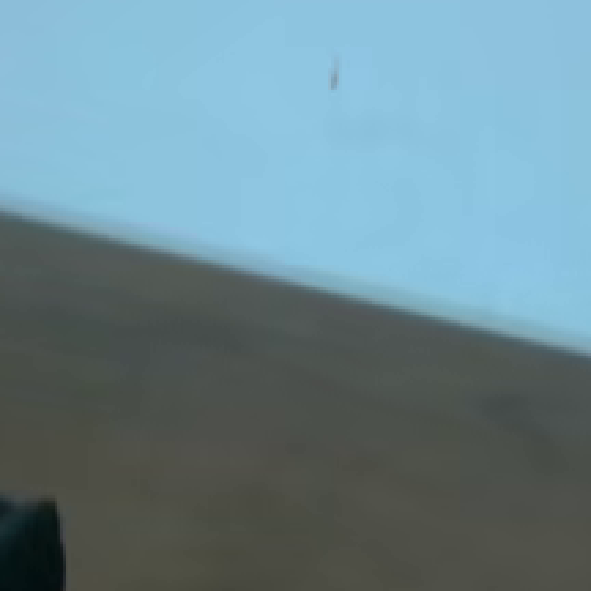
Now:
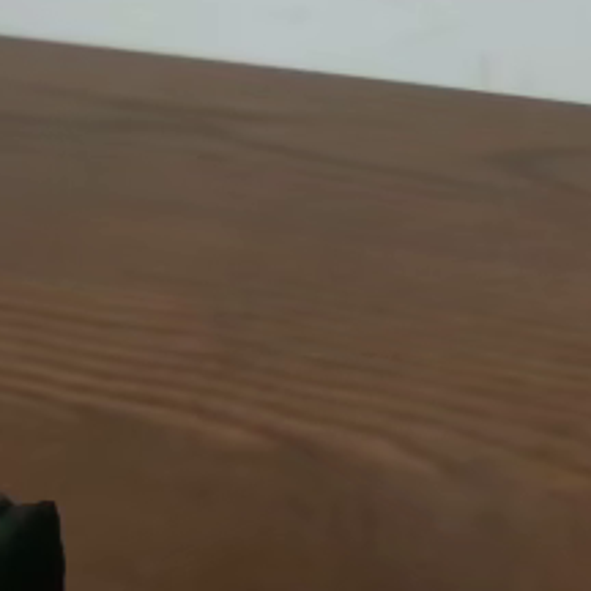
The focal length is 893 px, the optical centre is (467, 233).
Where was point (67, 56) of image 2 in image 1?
[114, 254]
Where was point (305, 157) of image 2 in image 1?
[316, 383]
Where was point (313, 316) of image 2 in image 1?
[309, 553]
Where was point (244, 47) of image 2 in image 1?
[273, 264]
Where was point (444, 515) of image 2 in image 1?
out of view
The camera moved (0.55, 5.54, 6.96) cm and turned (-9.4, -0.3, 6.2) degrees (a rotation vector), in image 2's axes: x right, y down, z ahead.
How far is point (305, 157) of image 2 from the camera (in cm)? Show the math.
In image 1: (316, 383)
Lens distortion: small
With the camera's turn undone = (316, 383) rotated by (9.4, 0.3, -6.2) degrees = (332, 250)
Parallax in y = 250 - 157 = 93 px
Pixels from centre = 250 - 233 = 17 px
Depth = (focal length * move down - pixels from centre * move ahead) / parallax = (893 * 5.54 - 17 * 6.96) / 93 = (4947.22 - 118.32) / 93 = 4828.9 / 93 = 51.9 cm
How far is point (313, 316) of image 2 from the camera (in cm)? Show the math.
In image 1: (309, 553)
Lens distortion: small
With the camera's turn undone = (309, 553) rotated by (9.4, 0.3, -6.2) degrees = (347, 410)
Parallax in y = 410 - 316 = 94 px
Pixels from centre = 410 - 233 = 177 px
Depth = (focal length * move down - pixels from centre * move ahead) / parallax = (893 * 5.54 - 177 * 6.96) / 94 = (4947.22 - 1231.92) / 94 = 3715.3 / 94 = 39.5 cm
